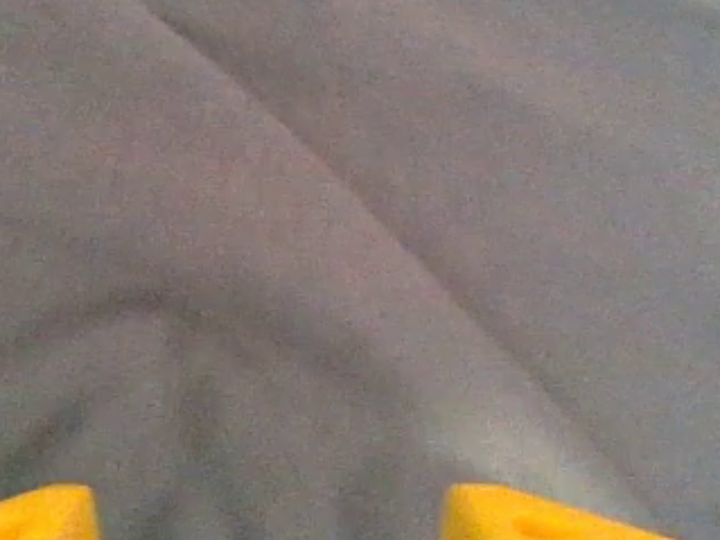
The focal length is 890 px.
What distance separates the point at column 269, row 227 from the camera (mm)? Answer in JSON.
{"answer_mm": 180}
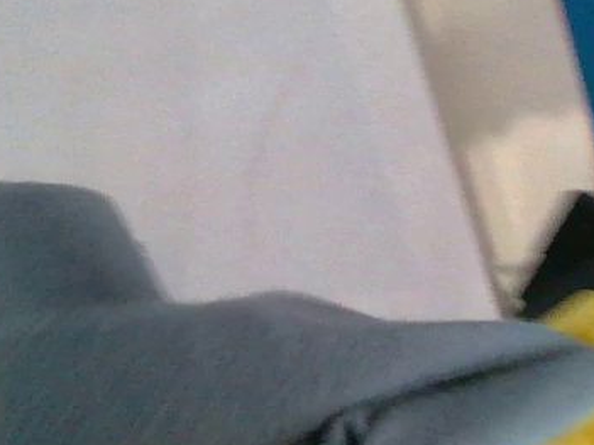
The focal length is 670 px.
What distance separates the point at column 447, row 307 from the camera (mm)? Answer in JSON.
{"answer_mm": 628}
